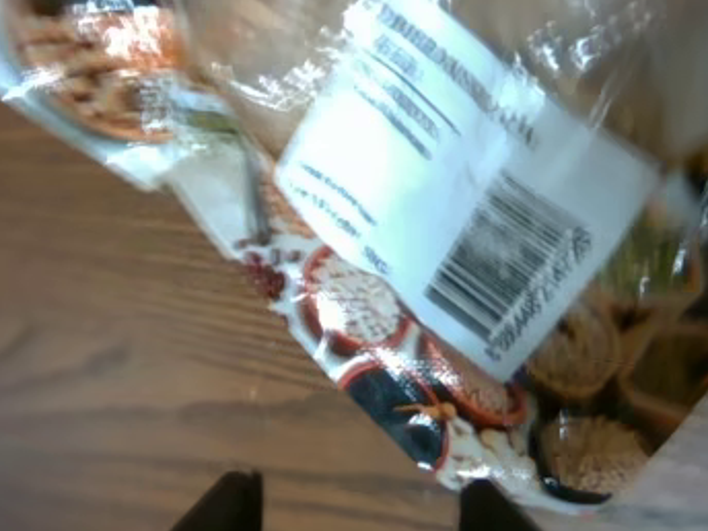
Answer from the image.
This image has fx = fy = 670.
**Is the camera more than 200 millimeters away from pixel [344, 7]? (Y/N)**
N

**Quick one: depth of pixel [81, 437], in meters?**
0.224

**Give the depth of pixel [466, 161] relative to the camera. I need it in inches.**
3.6

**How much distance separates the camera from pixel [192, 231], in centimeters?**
17.0

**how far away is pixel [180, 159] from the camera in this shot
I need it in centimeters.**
12.9

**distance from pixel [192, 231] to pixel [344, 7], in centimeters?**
8.6

